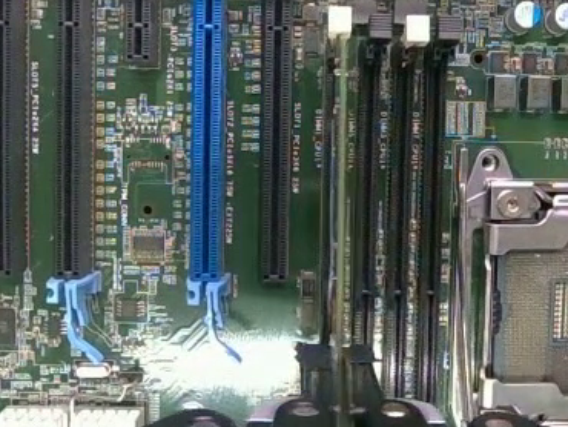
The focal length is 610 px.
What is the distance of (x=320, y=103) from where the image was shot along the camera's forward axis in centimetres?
18.7

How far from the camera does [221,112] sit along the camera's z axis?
0.604 feet

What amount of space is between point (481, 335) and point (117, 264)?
0.384ft

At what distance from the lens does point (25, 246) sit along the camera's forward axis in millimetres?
193

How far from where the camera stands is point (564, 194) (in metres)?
0.184

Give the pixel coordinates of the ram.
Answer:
[340,186]

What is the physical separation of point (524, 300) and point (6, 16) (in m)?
0.180

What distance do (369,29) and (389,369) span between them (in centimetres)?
10.5

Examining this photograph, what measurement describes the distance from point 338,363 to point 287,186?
0.214ft

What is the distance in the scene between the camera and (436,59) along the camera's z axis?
17.6 cm

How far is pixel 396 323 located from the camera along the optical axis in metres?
0.192

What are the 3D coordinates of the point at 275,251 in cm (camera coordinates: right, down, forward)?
(-0.2, 1.1, 18.8)

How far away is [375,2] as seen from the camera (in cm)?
17.9

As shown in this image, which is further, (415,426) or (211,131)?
(211,131)

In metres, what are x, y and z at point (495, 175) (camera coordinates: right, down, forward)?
(0.066, -0.012, 0.187)

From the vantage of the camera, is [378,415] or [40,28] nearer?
[378,415]

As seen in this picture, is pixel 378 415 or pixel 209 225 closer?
pixel 378 415

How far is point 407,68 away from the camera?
181 millimetres
